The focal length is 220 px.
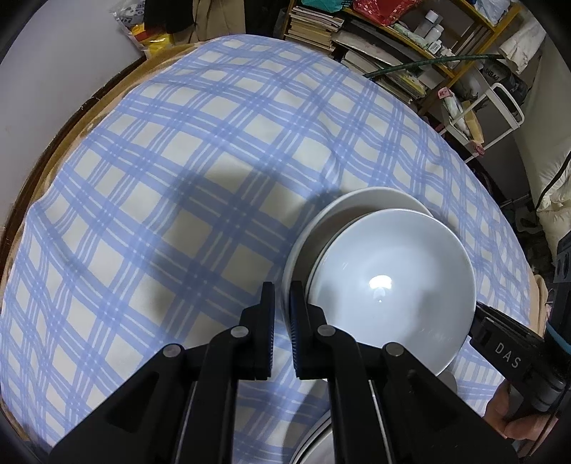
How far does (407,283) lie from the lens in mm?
137

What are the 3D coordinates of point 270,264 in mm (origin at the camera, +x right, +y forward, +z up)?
(-9, 153, -23)

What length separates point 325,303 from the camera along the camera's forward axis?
5.14 inches

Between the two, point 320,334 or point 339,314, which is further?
point 339,314

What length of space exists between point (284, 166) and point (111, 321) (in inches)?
7.43

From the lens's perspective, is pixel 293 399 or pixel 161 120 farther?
pixel 161 120

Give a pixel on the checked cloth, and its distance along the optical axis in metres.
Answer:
(178, 178), 0.157 metres

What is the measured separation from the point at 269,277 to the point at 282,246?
0.024m

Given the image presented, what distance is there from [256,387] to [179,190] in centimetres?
15.9

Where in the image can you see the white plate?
(356, 203)

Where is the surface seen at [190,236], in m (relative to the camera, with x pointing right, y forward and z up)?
(-0.065, 0.147, -0.003)

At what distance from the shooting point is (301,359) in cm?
6.8

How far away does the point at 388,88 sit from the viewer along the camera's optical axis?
2.334 ft

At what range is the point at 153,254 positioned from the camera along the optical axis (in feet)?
0.457

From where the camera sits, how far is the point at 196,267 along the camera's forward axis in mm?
143

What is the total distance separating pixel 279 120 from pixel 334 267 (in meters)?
0.149

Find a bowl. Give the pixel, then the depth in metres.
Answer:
(393,286), 0.139 metres

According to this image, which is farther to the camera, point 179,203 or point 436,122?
point 436,122

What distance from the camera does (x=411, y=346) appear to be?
0.128 metres

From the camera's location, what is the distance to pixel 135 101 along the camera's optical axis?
0.181m
